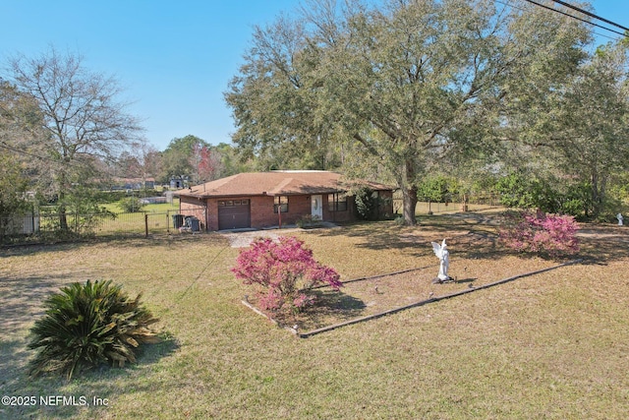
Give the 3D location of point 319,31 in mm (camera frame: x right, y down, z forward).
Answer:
(285, -9388, 19250)

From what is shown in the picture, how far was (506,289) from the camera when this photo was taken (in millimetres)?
9109

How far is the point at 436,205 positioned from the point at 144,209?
2737 centimetres

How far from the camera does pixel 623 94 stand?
15.1 metres

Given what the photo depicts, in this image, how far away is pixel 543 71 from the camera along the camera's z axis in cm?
1195

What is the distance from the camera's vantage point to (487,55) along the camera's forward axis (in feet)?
41.1

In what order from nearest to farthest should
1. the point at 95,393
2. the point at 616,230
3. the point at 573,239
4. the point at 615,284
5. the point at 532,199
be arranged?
the point at 95,393 < the point at 615,284 < the point at 573,239 < the point at 616,230 < the point at 532,199

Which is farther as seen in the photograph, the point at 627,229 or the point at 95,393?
the point at 627,229

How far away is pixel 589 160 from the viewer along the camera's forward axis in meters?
14.1

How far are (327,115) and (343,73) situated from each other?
1.58 metres

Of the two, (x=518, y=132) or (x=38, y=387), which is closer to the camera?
(x=38, y=387)

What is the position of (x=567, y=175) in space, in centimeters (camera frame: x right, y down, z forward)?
(1238, -168, 1784)

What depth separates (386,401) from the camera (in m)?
4.45

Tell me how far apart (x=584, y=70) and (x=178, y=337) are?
627 inches

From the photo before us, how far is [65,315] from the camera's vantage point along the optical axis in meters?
5.62

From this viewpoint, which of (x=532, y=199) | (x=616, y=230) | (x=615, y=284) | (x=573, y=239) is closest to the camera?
(x=615, y=284)

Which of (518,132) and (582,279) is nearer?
(582,279)

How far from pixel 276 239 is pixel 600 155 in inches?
518

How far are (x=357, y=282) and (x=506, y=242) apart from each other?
6318 mm

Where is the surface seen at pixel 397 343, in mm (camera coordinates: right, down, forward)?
(1387, 2233, 6094)

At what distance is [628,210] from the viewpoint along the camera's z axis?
2247 centimetres

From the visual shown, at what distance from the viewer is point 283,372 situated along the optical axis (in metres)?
5.19

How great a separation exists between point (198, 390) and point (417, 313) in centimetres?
458
